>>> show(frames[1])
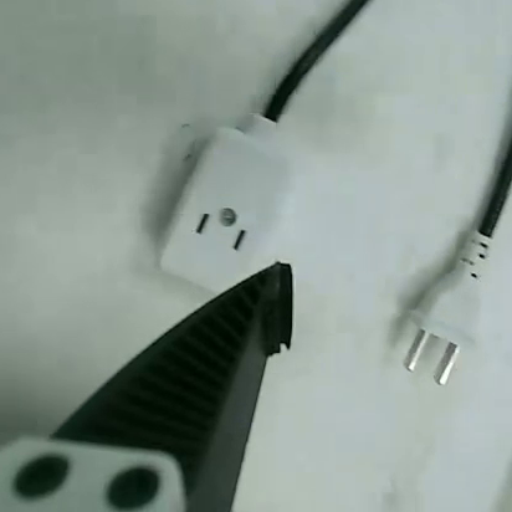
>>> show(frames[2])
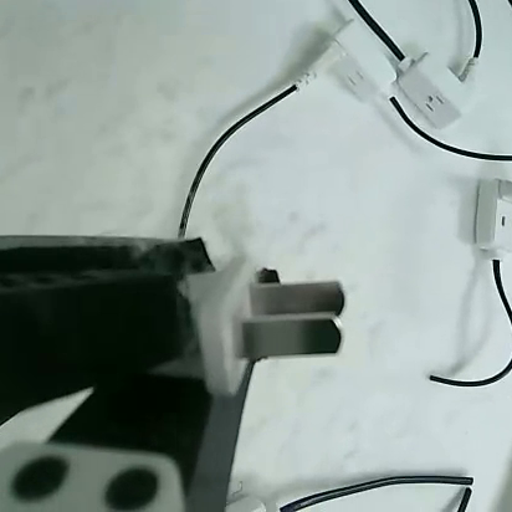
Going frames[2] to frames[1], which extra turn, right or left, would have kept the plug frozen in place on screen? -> left
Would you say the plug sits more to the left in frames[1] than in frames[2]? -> yes
